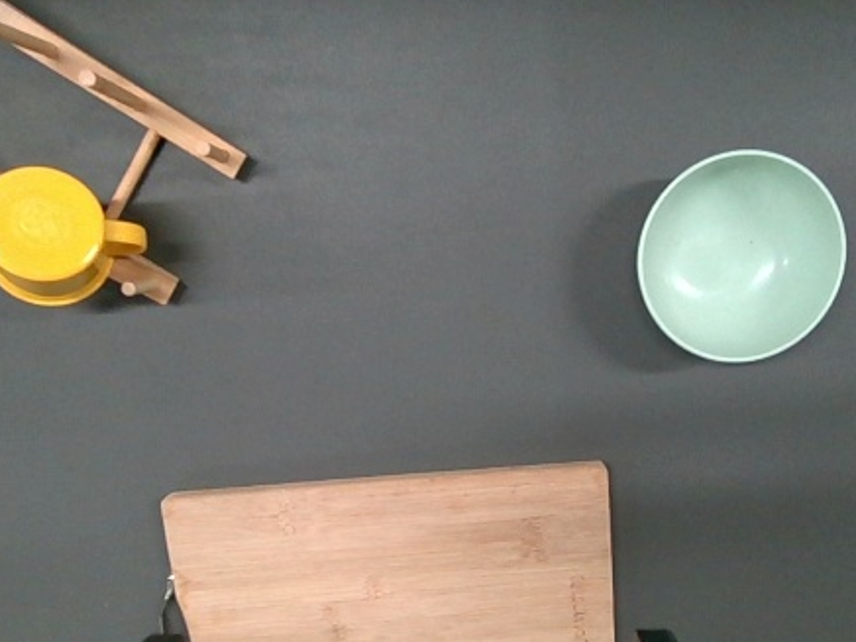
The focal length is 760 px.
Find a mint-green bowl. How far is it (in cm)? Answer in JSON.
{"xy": [741, 246], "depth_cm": 53.1}
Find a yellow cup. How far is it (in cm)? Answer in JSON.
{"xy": [52, 246], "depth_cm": 43.8}
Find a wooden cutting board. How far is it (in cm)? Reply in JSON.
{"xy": [383, 621], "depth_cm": 58.2}
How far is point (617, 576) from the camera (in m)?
0.590
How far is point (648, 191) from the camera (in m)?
0.534
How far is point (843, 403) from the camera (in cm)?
56.4
